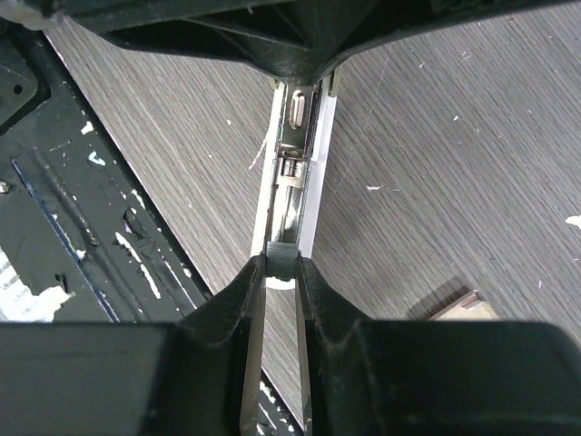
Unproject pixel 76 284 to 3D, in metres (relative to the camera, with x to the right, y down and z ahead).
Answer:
(-0.136, 0.041, 0.230)

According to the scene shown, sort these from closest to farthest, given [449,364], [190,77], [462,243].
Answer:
[449,364] → [462,243] → [190,77]

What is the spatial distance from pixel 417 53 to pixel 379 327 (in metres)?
0.200

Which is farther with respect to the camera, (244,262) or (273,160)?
(244,262)

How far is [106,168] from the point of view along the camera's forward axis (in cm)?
22.6

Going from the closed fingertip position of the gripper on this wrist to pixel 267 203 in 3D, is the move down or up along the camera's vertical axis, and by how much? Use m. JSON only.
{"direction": "up", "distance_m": 0.026}

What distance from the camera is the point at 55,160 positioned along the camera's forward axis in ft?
0.758

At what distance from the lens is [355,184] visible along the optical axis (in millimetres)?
202

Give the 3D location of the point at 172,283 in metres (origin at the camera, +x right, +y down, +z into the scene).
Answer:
(-0.071, 0.038, 0.222)

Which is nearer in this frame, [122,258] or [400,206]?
[400,206]

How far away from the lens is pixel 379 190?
20.0cm

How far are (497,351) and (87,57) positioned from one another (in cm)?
26.9

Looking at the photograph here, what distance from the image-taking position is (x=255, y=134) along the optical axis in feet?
0.691

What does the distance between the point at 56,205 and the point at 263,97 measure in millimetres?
152

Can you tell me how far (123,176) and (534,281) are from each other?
9.68 inches

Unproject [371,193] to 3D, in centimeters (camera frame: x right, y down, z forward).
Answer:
(4.9, -1.6, 20.1)

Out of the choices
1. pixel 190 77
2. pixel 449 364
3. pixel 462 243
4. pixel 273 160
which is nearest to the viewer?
pixel 449 364

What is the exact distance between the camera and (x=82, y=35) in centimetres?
22.6

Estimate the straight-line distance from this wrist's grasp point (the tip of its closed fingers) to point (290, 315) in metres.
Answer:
0.072

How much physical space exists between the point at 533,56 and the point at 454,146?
60 millimetres

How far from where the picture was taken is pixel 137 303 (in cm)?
22.6

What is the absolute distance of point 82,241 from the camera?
23.0cm

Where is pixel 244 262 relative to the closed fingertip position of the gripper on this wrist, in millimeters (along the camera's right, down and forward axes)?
(-22, 7, 65)

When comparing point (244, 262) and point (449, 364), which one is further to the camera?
point (244, 262)

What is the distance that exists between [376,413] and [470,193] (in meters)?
0.186

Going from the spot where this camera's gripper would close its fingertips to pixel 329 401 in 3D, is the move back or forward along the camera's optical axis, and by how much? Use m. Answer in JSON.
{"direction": "back", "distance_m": 0.091}

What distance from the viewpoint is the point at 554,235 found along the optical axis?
7.35 inches
